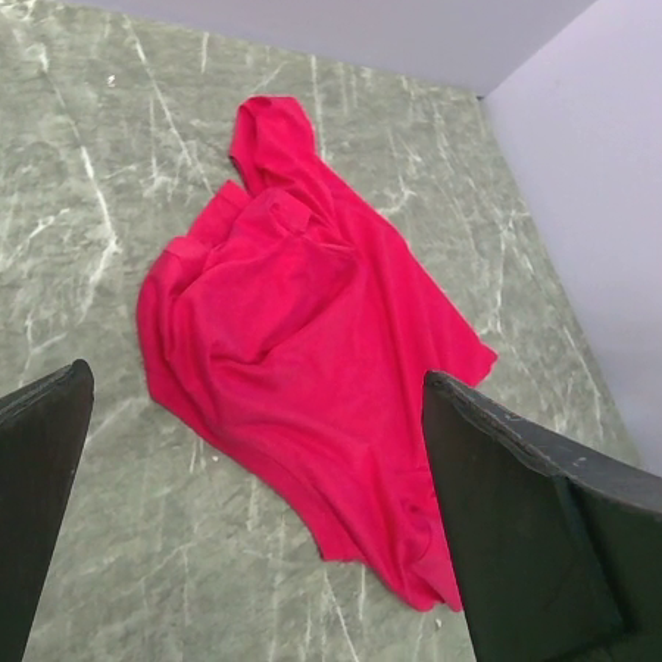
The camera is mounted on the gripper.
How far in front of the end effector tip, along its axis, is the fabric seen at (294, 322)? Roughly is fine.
Approximately 9 inches.
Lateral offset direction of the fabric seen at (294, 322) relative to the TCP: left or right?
Right.
